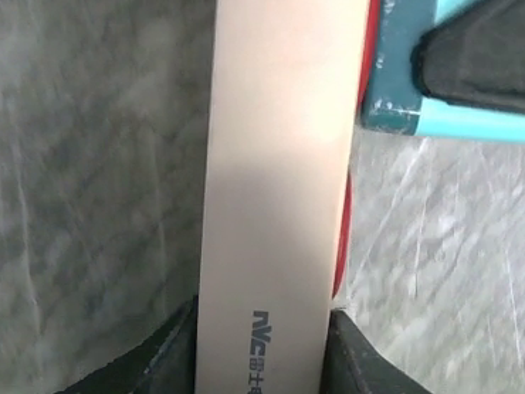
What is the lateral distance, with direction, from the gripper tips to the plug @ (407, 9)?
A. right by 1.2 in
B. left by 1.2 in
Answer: A
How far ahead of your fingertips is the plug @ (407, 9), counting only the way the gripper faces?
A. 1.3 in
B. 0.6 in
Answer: A
